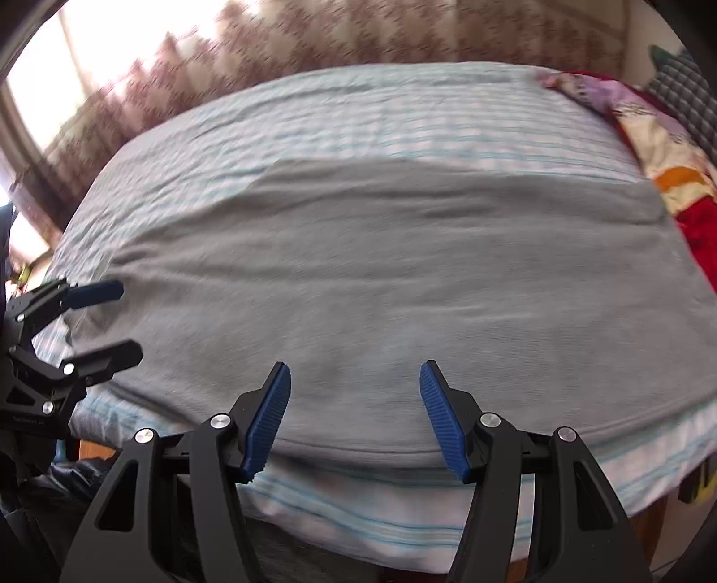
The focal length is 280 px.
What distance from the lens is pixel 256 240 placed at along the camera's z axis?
0.239 meters

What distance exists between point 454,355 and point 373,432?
0.198 feet

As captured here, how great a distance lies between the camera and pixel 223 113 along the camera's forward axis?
475 mm

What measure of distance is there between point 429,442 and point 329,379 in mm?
65

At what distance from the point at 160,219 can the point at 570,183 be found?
1.664 ft

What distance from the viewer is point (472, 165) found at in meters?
0.254

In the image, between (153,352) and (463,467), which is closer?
(463,467)

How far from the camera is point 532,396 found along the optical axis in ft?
0.401

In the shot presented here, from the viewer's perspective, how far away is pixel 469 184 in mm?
215

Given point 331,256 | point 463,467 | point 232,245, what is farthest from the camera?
point 232,245

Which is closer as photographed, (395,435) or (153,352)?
(395,435)

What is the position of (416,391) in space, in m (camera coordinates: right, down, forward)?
(0.032, 0.050, 0.137)

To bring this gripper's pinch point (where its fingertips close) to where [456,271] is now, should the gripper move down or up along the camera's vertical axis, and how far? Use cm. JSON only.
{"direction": "up", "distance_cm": 5.4}

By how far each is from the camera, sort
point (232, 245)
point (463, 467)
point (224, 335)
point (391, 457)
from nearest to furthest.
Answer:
point (463, 467)
point (391, 457)
point (224, 335)
point (232, 245)

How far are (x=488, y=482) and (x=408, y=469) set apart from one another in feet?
0.263

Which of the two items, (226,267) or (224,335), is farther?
(226,267)

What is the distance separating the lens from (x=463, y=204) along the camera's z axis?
21.0 cm

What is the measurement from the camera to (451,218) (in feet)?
0.679

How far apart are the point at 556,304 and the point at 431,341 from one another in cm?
9.6

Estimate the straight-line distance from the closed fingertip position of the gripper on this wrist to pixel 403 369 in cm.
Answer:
3.0

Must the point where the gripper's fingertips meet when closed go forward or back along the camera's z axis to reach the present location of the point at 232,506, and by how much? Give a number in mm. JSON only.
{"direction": "back", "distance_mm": 85}

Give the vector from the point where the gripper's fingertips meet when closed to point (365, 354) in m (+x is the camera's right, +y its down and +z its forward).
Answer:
(0.005, -0.004, 0.027)

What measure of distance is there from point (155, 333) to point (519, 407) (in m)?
0.275

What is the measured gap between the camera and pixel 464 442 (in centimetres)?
6.8

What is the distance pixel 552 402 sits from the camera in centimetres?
11.7

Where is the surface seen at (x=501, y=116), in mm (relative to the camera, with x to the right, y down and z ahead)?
(213, -262, 300)

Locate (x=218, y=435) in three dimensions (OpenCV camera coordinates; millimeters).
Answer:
(-40, 41, 66)
